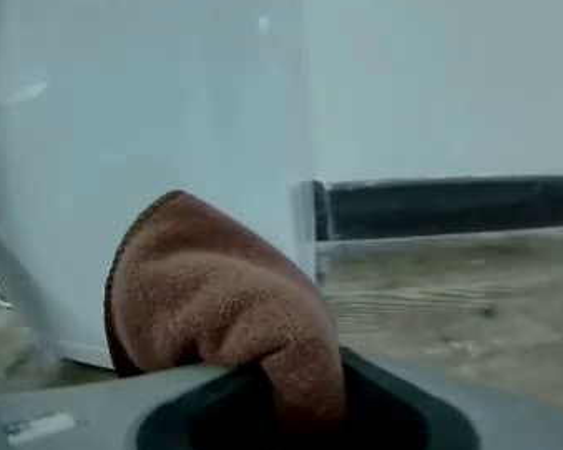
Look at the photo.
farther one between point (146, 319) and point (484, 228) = Point (484, 228)
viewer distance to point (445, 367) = 17cm
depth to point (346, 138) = 34cm
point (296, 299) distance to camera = 9cm
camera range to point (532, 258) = 25cm
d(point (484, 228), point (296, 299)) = 40cm
